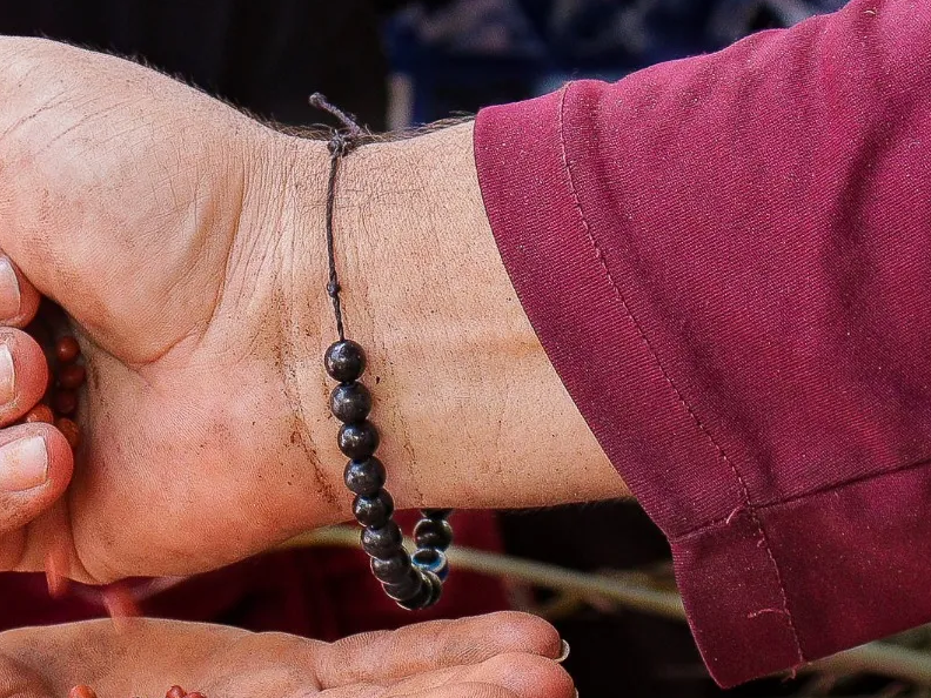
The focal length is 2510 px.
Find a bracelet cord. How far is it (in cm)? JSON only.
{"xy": [361, 436], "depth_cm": 41.5}
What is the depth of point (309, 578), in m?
0.546
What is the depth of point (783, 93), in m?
0.386
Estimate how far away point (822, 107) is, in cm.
38.1
